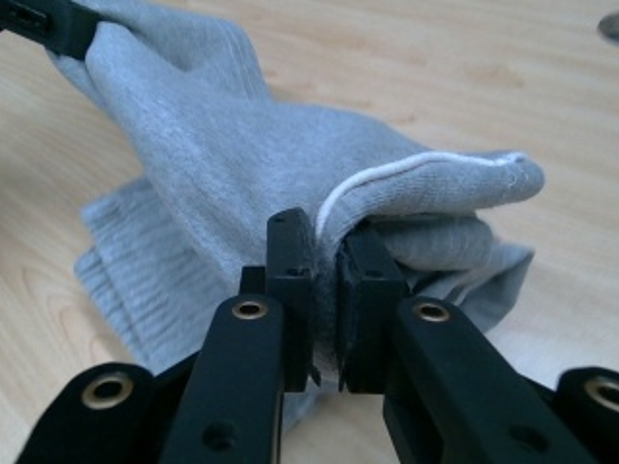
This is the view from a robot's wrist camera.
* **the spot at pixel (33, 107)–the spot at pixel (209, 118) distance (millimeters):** 283
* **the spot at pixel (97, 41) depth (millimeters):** 190
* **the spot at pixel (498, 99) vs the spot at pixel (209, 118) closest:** spot at pixel (209, 118)
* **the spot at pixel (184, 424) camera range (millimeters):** 49
